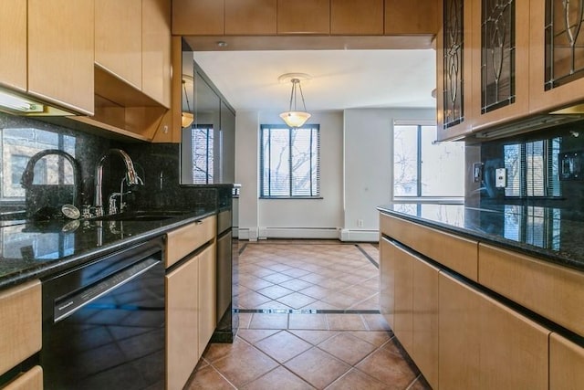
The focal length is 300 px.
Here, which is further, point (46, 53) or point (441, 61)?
point (441, 61)

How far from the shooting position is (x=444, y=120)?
2.03 metres

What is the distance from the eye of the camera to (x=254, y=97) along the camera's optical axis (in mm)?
4902

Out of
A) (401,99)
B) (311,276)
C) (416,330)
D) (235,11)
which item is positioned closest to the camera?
(416,330)

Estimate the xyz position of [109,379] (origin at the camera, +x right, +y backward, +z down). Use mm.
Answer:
(-536, -888, 543)

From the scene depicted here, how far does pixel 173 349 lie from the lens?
1324 mm

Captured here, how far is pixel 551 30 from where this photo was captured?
112 centimetres

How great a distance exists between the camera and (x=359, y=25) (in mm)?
2020

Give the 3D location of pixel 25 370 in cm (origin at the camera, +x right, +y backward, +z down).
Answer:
(-55, -62, 36)

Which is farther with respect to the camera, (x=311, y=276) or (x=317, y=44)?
(x=311, y=276)

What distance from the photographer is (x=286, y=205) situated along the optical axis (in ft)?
19.8

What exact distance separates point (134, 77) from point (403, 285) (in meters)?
1.90

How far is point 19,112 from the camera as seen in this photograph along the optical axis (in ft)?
4.20

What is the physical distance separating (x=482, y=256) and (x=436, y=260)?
0.35 m

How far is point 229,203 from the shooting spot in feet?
7.77

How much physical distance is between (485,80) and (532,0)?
0.40 metres

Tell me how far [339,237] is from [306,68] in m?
3.34

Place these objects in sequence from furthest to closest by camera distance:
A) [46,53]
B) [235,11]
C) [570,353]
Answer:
[235,11]
[46,53]
[570,353]

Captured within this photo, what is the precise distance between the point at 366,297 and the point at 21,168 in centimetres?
271

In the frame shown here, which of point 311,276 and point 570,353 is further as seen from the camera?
point 311,276

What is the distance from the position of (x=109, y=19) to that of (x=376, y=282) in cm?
319

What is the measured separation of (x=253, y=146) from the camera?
5871 mm

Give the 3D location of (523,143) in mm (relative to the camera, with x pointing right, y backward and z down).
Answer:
(1360, -1774, -301)
